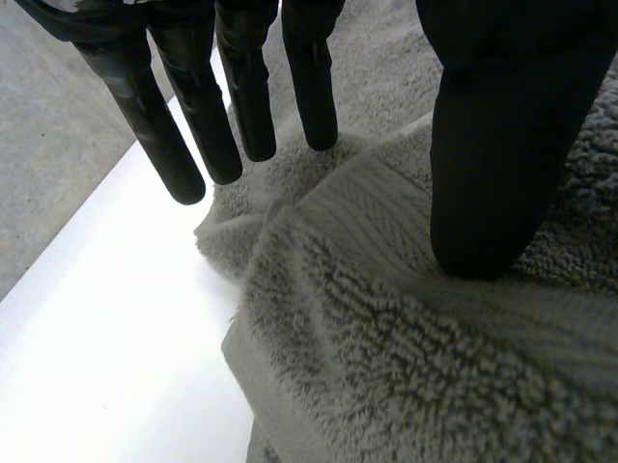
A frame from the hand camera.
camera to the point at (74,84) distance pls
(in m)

about 0.496 m

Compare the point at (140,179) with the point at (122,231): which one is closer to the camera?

the point at (122,231)

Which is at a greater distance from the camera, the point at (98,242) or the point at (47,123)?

the point at (47,123)

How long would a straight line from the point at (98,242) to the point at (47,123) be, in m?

about 0.209 m

